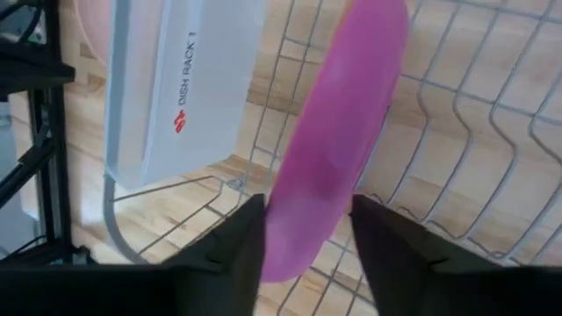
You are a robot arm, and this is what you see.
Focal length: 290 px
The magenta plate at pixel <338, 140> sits 1.1 in from the gripper's fingertips.
